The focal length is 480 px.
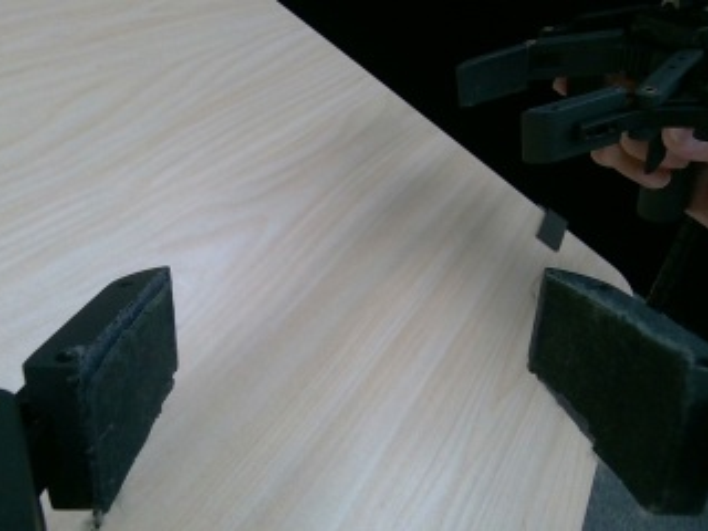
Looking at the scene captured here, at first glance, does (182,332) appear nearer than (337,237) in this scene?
Yes

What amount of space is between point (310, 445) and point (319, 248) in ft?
0.384

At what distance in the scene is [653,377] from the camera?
7.2 centimetres

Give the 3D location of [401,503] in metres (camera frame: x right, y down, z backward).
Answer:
(0.021, 0.109, -0.222)

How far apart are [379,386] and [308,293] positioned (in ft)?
0.206

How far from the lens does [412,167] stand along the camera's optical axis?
381mm

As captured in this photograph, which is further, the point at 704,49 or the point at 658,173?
the point at 658,173

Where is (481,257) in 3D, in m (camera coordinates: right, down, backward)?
(0.090, -0.005, -0.352)

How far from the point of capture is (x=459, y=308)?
313 millimetres

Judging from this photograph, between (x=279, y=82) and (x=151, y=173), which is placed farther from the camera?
(x=279, y=82)

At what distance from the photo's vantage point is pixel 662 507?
0.230ft

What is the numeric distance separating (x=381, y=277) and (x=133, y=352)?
0.231m

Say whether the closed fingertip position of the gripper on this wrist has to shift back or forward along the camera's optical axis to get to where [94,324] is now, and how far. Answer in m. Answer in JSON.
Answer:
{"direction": "back", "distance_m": 0.044}

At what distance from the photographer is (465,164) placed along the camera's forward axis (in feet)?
1.372

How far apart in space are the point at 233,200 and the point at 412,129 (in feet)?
0.641

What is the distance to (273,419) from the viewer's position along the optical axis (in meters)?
0.217

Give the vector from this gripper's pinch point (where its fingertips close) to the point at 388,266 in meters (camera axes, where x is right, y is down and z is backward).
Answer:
(0.021, -0.007, -0.192)

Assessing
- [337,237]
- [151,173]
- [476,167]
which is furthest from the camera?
[476,167]

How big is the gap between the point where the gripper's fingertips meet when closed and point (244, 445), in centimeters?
12.5

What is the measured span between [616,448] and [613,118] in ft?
0.555

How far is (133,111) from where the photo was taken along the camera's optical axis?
0.287m

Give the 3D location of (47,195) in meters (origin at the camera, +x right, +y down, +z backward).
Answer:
(-0.155, -0.035, -0.229)

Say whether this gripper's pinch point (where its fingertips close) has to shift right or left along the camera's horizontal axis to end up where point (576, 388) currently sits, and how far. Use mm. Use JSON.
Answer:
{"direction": "right", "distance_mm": 39}

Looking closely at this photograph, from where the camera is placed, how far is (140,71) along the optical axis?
0.311 meters

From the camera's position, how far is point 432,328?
0.292 metres

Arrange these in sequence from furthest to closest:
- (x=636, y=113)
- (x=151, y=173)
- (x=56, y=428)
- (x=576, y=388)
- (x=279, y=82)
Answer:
(x=279, y=82), (x=151, y=173), (x=636, y=113), (x=576, y=388), (x=56, y=428)

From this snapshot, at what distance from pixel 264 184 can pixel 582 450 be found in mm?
247
